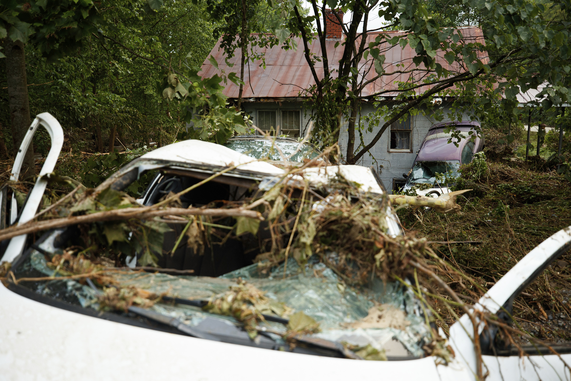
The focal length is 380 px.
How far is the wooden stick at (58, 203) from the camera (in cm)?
189.9
